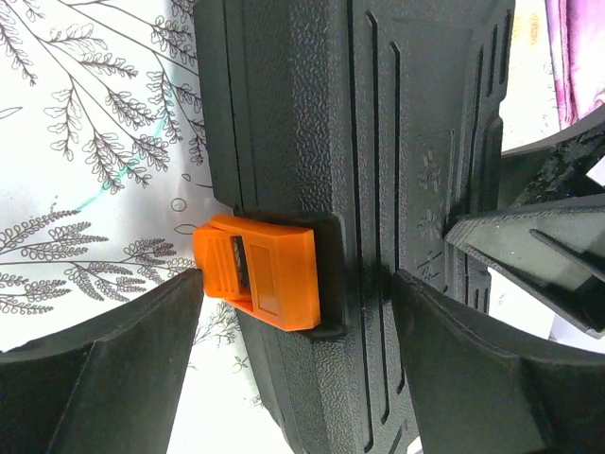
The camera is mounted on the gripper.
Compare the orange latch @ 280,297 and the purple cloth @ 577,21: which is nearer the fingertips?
orange latch
